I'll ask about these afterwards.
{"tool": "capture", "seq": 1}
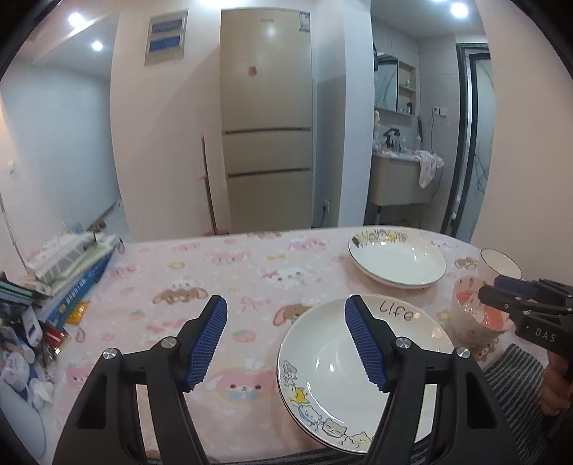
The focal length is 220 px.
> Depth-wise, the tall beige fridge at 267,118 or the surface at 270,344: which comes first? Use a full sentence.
In the comparison between the tall beige fridge at 267,118 and the surface at 270,344, the closer to the camera is the surface at 270,344.
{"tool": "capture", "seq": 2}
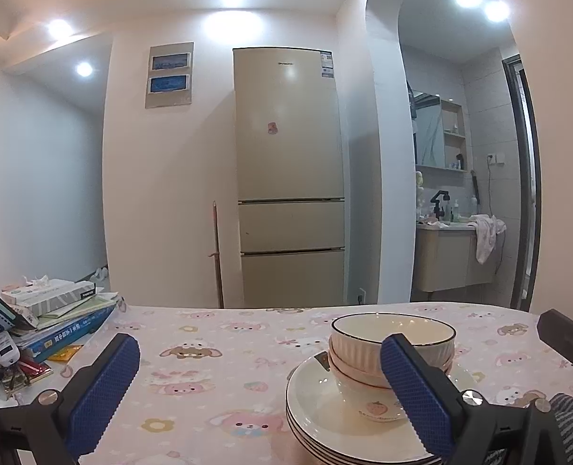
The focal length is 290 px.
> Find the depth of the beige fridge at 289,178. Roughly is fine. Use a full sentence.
From where the picture was taken, the beige fridge at 289,178 is about 1366 millimeters away.
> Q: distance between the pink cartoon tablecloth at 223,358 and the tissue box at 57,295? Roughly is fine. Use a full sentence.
A string stretched from the pink cartoon tablecloth at 223,358 to the tissue box at 57,295 would measure 346 millimeters.
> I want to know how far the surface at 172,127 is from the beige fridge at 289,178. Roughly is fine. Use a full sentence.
The straight-line distance between the surface at 172,127 and the beige fridge at 289,178 is 921 millimeters.
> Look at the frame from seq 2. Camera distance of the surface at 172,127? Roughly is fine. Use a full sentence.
Seen from the camera, the surface at 172,127 lies at a depth of 1705 millimeters.
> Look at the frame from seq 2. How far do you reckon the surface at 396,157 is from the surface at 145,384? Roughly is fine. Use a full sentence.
The actual distance between the surface at 396,157 and the surface at 145,384 is close to 1586 millimeters.
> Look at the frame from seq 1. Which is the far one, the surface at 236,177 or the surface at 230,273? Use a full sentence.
In terms of distance to the camera, between the surface at 236,177 and the surface at 230,273 the larger belongs to the surface at 236,177.
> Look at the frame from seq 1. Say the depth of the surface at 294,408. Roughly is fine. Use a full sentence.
The surface at 294,408 is at a depth of 146 millimeters.
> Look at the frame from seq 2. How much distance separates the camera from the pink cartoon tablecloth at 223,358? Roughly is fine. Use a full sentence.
From the lens, the pink cartoon tablecloth at 223,358 is about 398 millimeters away.
